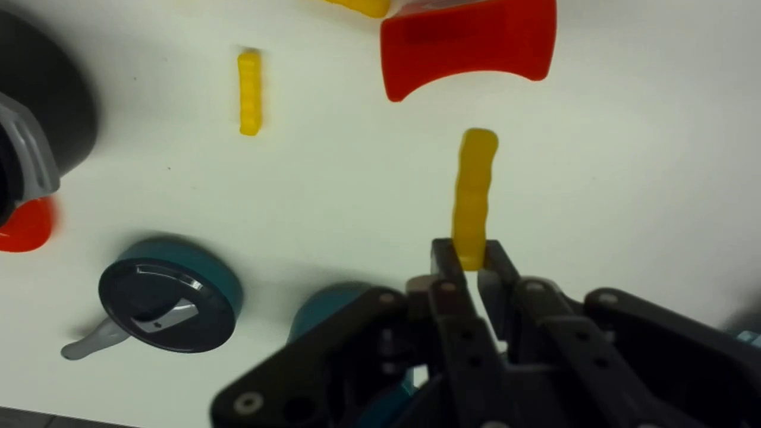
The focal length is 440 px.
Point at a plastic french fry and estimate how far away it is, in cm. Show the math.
Location: (474, 191)
Opposite edges: (454, 197), (488, 201)
Apparent size = sqrt((488 - 454)^2 + (201 - 197)^2) = 34 px
Real size ≈ 1.2 cm
Distance = focal length * real size / apparent size = 440 * 1.2 / 34 = 15.5 cm
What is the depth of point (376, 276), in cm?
37.0
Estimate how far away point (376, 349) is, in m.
0.118
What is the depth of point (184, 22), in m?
0.261
